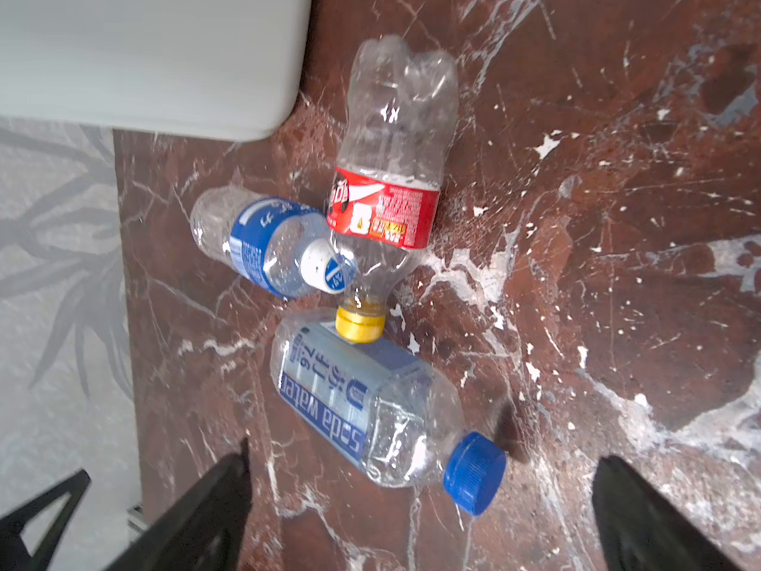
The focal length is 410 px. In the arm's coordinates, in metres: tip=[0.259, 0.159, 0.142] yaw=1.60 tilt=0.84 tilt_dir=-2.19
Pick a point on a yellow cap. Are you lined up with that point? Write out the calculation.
Yellow cap: pixel (362, 325)
Spot straight below the gripper: (594, 353)
Error right in the picture ≈ -0.119 m
Error up in the picture ≈ 0.004 m
Picture right, in the arm's axes = (cos(yaw), sin(yaw)) = (cos(1.60), sin(1.60)) = (-0.029, 1.000)
Picture up, in the arm's axes = (-sin(yaw), cos(yaw)) = (-1.000, -0.029)
Move = error right * picture right + error up * picture up = -0.119 * (-0.029, 1.000) + 0.004 * (-1.000, -0.029) = (-0.001, -0.119) m
Goal = tip + move = (0.259, 0.159) + (-0.001, -0.119) = (0.258, 0.040) m
Length of the move = sqrt((-0.001)^2 + (-0.119)^2) = 0.119 m
Lined up (within 0.02 m)? 0.119 >= 0.02, so no
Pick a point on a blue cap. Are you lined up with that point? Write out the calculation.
Blue cap: pixel (475, 474)
Spot straight below the gripper: (594, 353)
Error right in the picture ≈ -0.043 m
Error up in the picture ≈ -0.053 m
Picture right, in the arm's axes = (cos(yaw), sin(yaw)) = (cos(1.60), sin(1.60)) = (-0.029, 1.000)
Picture up, in the arm's axes = (-sin(yaw), cos(yaw)) = (-1.000, -0.029)
Move = error right * picture right + error up * picture up = -0.043 * (-0.029, 1.000) + (-0.053) * (-1.000, -0.029) = (0.054, -0.041) m
Goal = tip + move = (0.259, 0.159) + (0.054, -0.041) = (0.313, 0.118) m
Length of the move = sqrt(0.054^2 + (-0.041)^2) = 0.068 m
Lined up (within 0.02 m)? 0.068 >= 0.02, so no
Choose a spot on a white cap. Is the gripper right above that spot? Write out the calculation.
White cap: pixel (317, 265)
Spot straight below the gripper: (594, 353)
Error right in the picture ≈ -0.151 m
Error up in the picture ≈ 0.036 m
Picture right, in the arm's axes = (cos(yaw), sin(yaw)) = (cos(1.60), sin(1.60)) = (-0.029, 1.000)
Picture up, in the arm's axes = (-sin(yaw), cos(yaw)) = (-1.000, -0.029)
Move = error right * picture right + error up * picture up = -0.151 * (-0.029, 1.000) + 0.036 * (-1.000, -0.029) = (-0.032, -0.152) m
Goal = tip + move = (0.259, 0.159) + (-0.032, -0.152) = (0.227, 0.007) m
Length of the move = sqrt((-0.032)^2 + (-0.152)^2) = 0.155 m
Lined up (within 0.02 m)? 0.155 >= 0.02, so no
